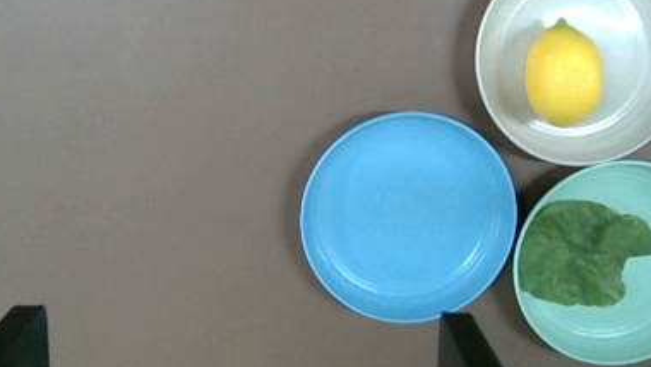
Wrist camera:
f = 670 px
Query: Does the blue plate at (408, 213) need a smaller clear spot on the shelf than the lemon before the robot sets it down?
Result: No
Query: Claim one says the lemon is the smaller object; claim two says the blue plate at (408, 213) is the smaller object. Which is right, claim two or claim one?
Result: Claim one
